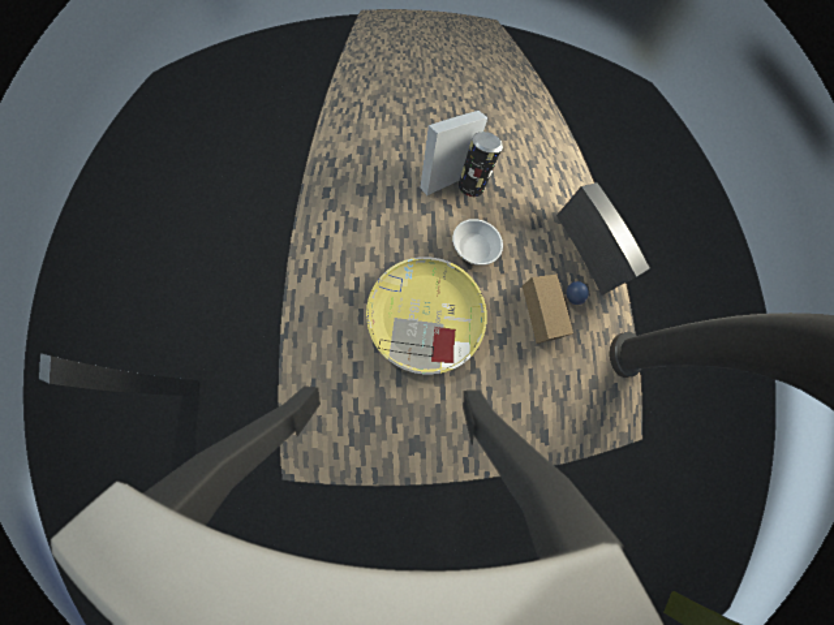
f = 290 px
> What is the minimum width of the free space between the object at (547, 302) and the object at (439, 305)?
84 mm
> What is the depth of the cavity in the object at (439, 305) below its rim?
17 mm
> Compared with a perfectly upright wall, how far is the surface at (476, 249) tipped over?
90 degrees
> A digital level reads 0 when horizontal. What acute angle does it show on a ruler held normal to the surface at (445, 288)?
89 degrees
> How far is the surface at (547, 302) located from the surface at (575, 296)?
70 mm
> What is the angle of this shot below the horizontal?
75 degrees
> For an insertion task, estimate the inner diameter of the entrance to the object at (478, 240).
83 mm
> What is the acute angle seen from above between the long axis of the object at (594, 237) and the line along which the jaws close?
66 degrees
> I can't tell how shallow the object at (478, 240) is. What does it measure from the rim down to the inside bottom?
24 mm
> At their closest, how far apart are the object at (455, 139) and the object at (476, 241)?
95 mm
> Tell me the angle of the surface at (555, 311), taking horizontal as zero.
0 degrees
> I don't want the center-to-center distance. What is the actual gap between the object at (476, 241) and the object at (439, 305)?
16 mm
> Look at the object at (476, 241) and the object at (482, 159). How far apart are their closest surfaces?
69 mm
